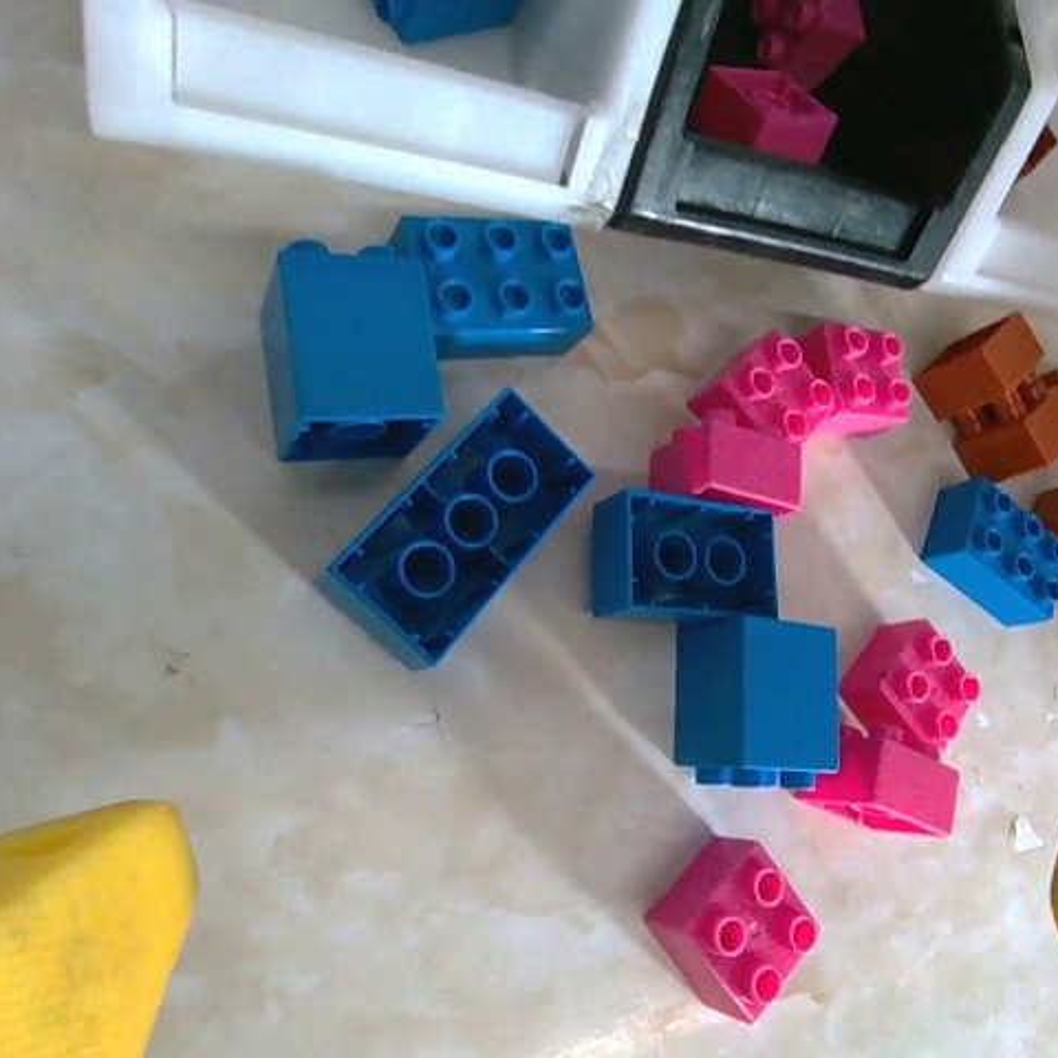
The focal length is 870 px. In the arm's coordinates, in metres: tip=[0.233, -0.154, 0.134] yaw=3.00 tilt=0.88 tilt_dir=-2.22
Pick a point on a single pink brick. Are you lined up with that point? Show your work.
Single pink brick: at (735, 926)
Spot straight below the gripper: (346, 815)
Error right in the picture ≈ 0.091 m
Error up in the picture ≈ -0.026 m
Picture right, in the arm's axes = (cos(yaw), sin(yaw)) = (cos(3.00), sin(3.00)) = (-0.990, 0.141)
Picture up, in the arm's axes = (-sin(yaw), cos(yaw)) = (-0.141, -0.990)
Move = error right × picture right + error up × picture up = 0.091 × (-0.990, 0.141) + (-0.026) × (-0.141, -0.990) = (-0.086, 0.039) m
Goal = tip + move = (0.233, -0.154) + (-0.086, 0.039) = (0.147, -0.115) m
Distance to move = √((-0.086)² + 0.039²) = 0.094 m
Lined up (within 0.02 m)? 0.094 ≥ 0.02, so no
